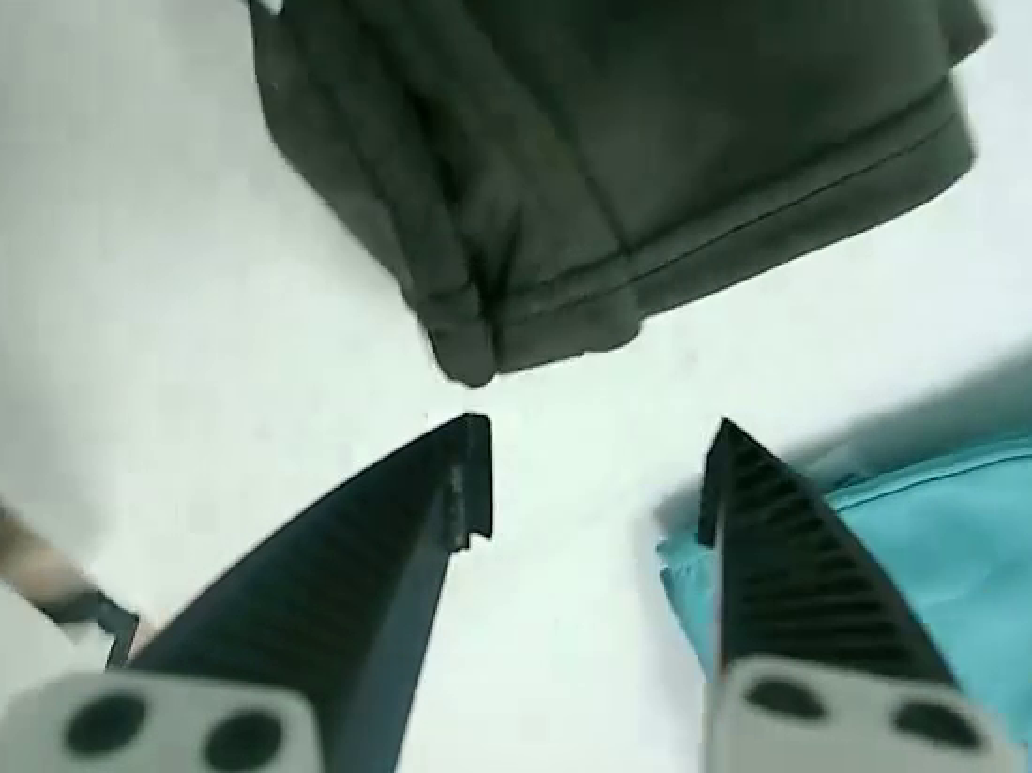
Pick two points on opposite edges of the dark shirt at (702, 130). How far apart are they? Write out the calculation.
Physical span ≈ 15.1 cm
Endpoints: (269, 130), (967, 130)
Apparent span = 967 - 269 = 698 px
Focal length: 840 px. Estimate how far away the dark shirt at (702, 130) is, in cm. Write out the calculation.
Depth = focal length · physical span / apparent span = 840 · 15.1 / 698 = 18.2 cm
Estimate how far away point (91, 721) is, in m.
0.07
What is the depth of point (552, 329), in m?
0.20
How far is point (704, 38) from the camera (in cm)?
17.4
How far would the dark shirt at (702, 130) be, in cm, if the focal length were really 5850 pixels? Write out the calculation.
Depth = focal length · physical span / apparent span = 5850 · 15.1 / 698 = 126.6 cm
